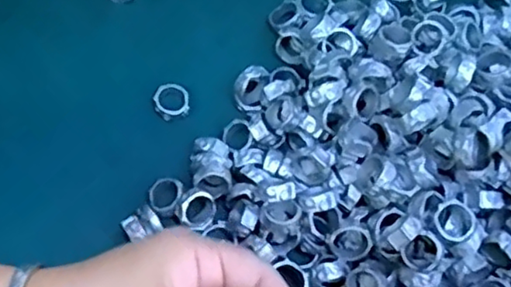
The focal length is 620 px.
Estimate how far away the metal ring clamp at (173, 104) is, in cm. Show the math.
Edges: (152, 102), (190, 102)
Physical span: about 2.3 cm
Apparent span = 190 - 152 = 38 px
Depth = focal length * physical span / apparent span = 620 * 2.3 / 38 = 37.5 cm
